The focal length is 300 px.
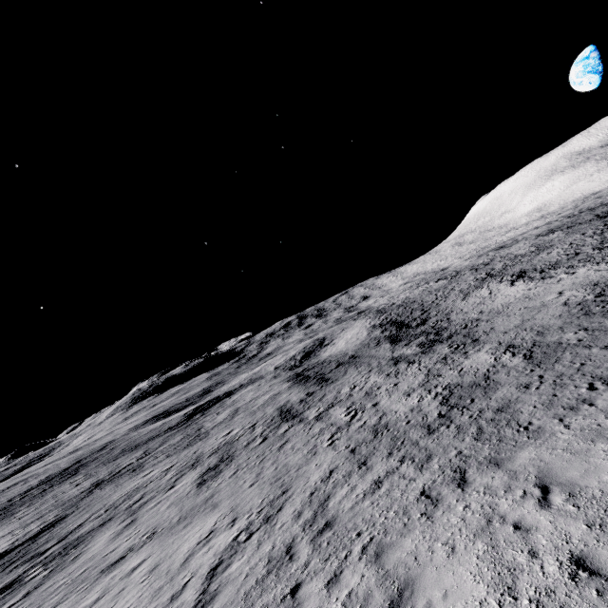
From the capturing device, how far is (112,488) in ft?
92.9

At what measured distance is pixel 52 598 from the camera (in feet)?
44.0

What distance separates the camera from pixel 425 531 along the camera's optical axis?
278 inches

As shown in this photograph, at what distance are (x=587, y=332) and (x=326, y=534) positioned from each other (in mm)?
17477

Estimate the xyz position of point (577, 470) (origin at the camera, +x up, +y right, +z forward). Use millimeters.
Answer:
(-3708, 6075, 6762)

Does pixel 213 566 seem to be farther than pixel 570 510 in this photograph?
Yes

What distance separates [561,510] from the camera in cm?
586

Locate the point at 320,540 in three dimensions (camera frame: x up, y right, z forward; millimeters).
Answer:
(-6704, 472, 8633)

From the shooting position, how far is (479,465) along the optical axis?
28.6ft

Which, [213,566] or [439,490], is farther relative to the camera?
[213,566]

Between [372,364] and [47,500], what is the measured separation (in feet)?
130

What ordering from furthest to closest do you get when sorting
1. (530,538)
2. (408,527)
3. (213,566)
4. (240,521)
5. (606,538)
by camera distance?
(240,521)
(213,566)
(408,527)
(530,538)
(606,538)

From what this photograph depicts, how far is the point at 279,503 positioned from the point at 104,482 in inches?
1179

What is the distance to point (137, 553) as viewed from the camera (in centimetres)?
1398

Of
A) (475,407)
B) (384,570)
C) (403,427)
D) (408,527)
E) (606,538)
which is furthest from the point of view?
(403,427)

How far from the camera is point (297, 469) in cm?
1487

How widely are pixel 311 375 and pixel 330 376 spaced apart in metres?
5.48

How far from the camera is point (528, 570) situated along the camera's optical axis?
195 inches

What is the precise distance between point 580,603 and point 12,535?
41.3 meters

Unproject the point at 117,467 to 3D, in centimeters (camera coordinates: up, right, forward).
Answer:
(-1927, -2195, 3575)

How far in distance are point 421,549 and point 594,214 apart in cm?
8258

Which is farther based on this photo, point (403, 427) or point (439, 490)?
point (403, 427)

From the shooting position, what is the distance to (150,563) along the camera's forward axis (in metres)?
12.3
